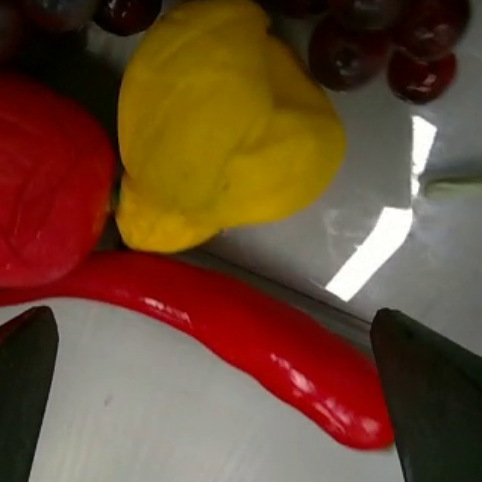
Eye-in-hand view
Could you tell me whether the yellow fruit at (232, 140) would fit into a gap 9 cm wide?
Answer: Yes.
